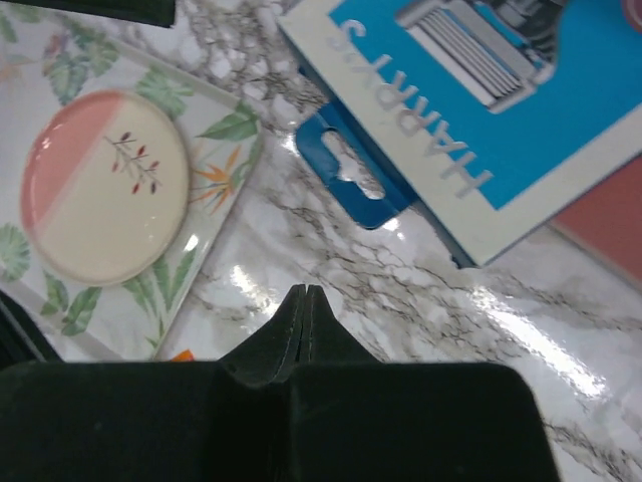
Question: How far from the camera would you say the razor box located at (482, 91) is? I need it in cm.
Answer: Depth: 12.2cm.

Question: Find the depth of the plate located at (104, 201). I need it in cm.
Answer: I'd estimate 41.7cm.

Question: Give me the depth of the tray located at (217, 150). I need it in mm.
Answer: Maybe 400mm.

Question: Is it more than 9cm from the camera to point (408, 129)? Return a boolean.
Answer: True

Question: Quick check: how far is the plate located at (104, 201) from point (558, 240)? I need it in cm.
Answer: That's roughly 43.9cm.

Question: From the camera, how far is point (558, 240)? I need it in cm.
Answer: 32.0cm from the camera.

